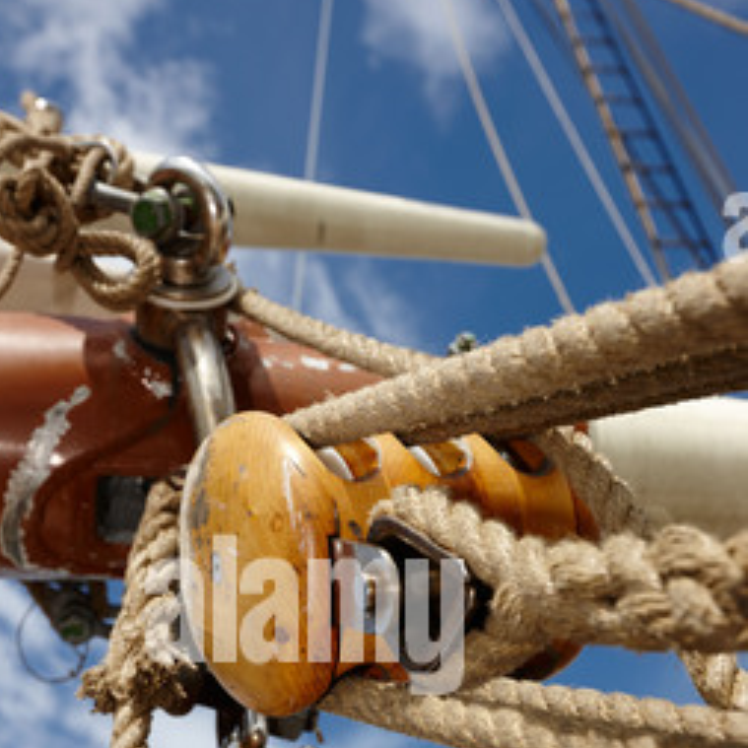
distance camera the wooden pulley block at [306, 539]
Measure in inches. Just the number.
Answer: 43.5
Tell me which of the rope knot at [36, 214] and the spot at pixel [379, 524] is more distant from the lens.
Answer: rope knot at [36, 214]
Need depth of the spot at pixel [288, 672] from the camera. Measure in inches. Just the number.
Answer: 43.9
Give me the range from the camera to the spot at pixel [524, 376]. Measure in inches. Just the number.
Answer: 40.0
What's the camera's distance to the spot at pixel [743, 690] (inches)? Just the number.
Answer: 42.7
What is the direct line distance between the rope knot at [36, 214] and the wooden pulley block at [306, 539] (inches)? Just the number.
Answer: 18.0
